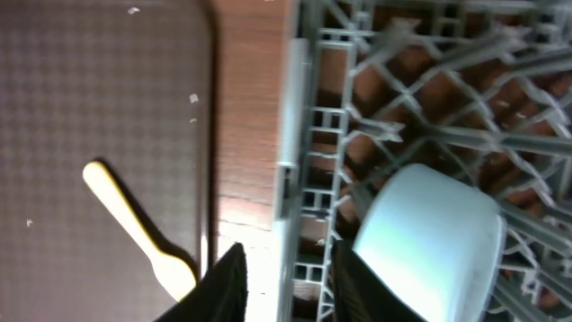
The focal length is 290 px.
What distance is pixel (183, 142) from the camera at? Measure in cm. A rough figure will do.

26

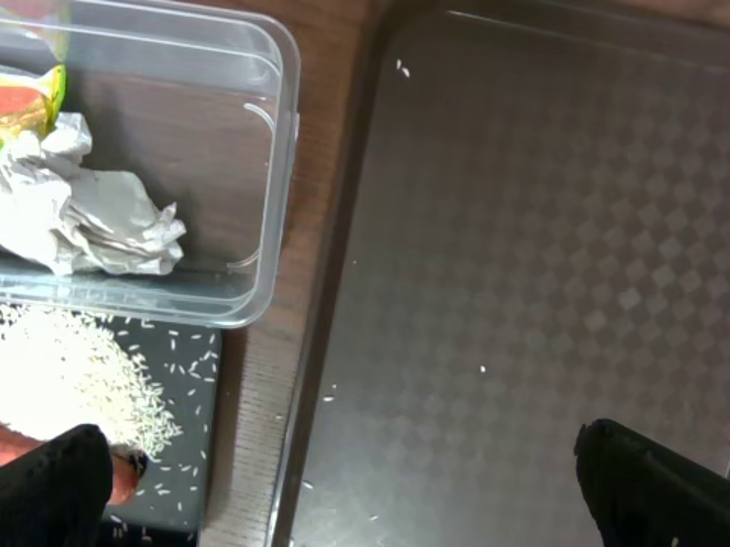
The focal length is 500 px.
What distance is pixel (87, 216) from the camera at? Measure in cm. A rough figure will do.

25

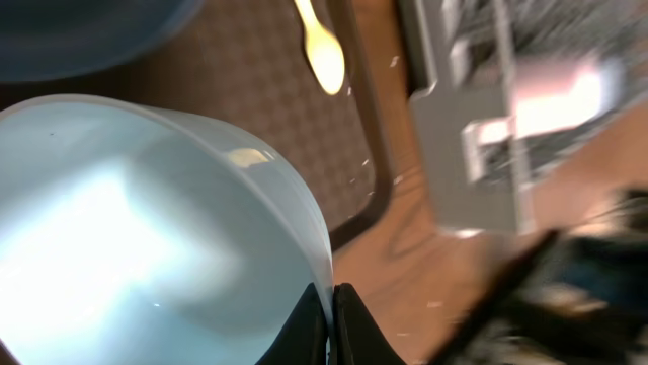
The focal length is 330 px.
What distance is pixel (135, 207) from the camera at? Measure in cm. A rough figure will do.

13

